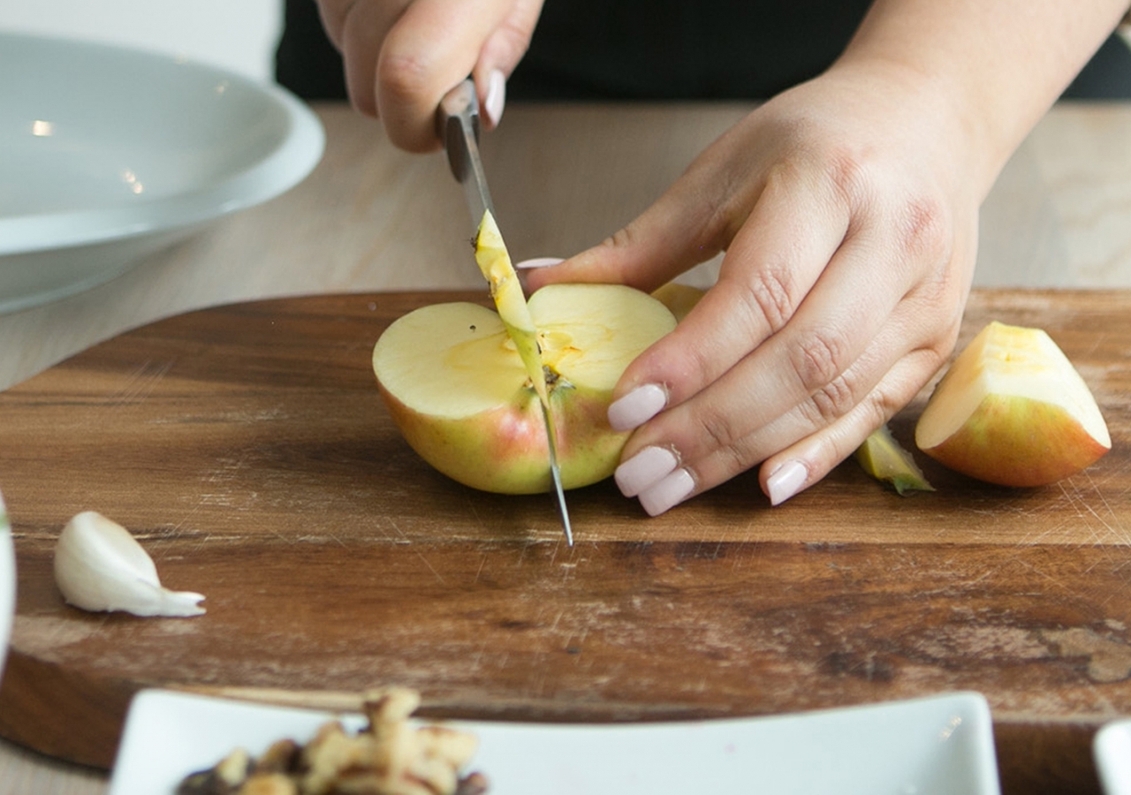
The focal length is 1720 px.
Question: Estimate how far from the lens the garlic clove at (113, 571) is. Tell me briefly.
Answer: The range from the camera to the garlic clove at (113, 571) is 392 mm.

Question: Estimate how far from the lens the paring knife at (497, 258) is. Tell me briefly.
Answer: The range from the camera to the paring knife at (497, 258) is 409 mm.

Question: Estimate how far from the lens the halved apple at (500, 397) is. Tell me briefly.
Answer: The range from the camera to the halved apple at (500, 397) is 414 mm.

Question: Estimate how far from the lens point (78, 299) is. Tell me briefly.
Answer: The range from the camera to point (78, 299) is 564 mm.

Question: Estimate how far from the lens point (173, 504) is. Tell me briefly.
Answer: The range from the camera to point (173, 504) is 435 mm.

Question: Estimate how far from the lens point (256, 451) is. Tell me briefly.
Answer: The range from the camera to point (256, 451) is 454 mm.

